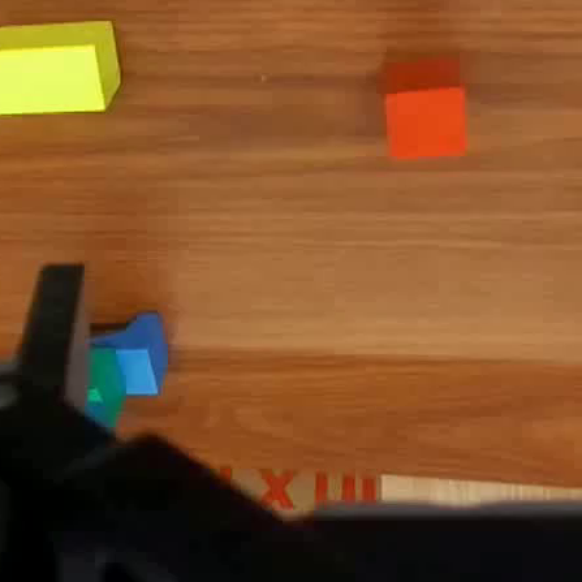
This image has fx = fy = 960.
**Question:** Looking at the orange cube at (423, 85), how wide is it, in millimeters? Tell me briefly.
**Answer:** The orange cube at (423, 85) is roughly 29mm across.

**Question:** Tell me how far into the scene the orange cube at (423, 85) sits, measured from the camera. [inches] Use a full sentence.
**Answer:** From the viewpoint of this photo, the orange cube at (423, 85) is 14.9in away.

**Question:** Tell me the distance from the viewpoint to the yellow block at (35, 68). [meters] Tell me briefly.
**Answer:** The yellow block at (35, 68) is at a depth of 0.386m.

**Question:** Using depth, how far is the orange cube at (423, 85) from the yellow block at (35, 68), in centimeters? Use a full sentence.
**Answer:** The yellow block at (35, 68) lies at a distance from the orange cube at (423, 85) of about 15.5cm.

